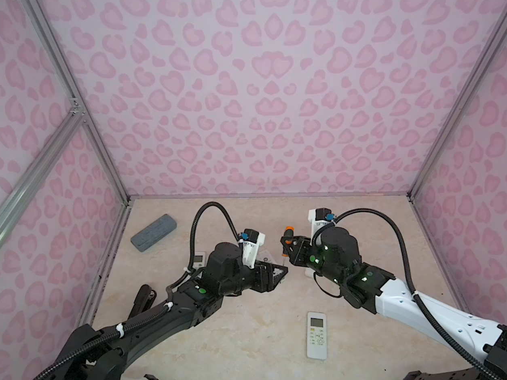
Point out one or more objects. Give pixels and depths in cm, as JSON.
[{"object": "grey rectangular sponge block", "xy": [148, 236], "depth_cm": 106.9}]
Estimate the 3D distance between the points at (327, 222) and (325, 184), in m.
0.562
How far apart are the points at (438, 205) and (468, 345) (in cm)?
82.1
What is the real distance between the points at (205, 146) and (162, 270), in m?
0.463
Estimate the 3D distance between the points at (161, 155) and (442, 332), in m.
0.993
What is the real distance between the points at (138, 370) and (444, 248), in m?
1.088
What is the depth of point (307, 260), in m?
0.697
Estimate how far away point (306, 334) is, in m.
0.860
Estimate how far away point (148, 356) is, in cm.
83.3
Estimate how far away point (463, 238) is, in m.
1.009
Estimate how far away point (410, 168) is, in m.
1.189
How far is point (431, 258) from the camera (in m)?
1.040
